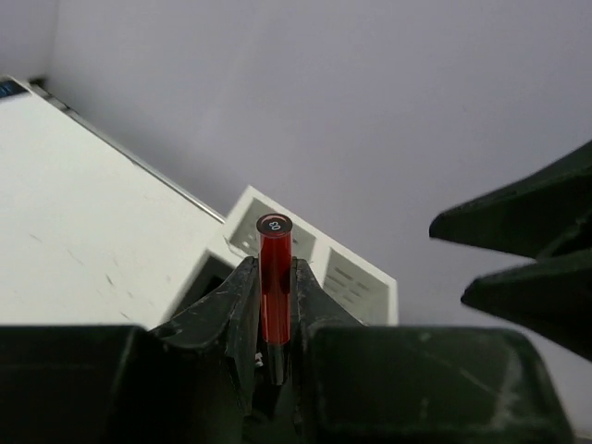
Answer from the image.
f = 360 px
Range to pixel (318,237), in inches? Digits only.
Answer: 14.5
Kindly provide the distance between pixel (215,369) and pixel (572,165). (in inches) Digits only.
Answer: 6.5
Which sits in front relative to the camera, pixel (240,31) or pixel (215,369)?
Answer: pixel (215,369)
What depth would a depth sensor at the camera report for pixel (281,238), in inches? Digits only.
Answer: 5.1
